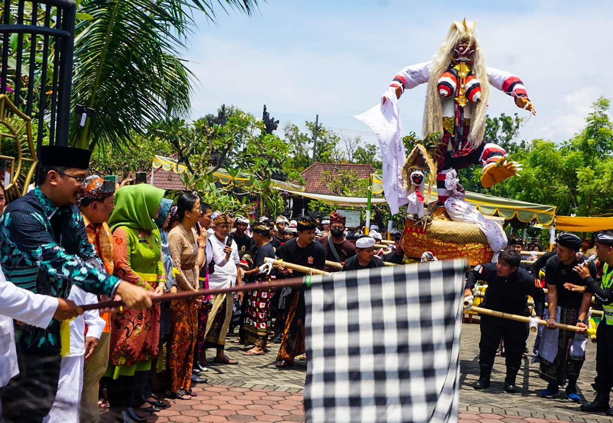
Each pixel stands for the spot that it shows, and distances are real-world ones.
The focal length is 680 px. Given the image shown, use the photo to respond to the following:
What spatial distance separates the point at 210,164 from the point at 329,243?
2.11 metres

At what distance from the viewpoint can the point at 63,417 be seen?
378cm

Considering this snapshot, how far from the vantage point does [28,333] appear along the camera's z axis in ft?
11.8

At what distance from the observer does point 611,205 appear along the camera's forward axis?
91.6 feet

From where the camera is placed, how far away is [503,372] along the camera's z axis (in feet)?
29.6

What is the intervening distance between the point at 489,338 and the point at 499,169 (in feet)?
6.47

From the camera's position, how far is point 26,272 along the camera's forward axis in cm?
354

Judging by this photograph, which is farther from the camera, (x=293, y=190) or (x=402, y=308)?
(x=293, y=190)

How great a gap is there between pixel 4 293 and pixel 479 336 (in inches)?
420

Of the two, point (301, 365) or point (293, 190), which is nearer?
point (301, 365)

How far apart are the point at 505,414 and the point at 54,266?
4.81 meters

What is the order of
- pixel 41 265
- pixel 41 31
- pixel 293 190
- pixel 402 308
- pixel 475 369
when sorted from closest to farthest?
pixel 402 308 → pixel 41 265 → pixel 41 31 → pixel 475 369 → pixel 293 190

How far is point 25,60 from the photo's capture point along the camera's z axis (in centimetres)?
657

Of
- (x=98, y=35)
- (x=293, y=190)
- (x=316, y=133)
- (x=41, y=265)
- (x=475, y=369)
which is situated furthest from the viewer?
(x=316, y=133)

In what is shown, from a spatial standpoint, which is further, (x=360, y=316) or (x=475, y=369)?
(x=475, y=369)

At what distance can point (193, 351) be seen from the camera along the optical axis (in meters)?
6.72

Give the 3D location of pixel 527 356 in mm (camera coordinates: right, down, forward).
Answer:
(3455, 2262, 10562)

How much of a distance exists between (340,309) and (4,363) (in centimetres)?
170

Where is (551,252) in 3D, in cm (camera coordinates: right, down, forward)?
(325, 54, 899)

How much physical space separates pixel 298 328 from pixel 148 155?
23360mm

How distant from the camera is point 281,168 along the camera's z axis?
1069cm

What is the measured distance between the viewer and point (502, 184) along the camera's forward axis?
144 feet

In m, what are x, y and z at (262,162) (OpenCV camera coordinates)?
(-0.58, -0.65, 9.04)
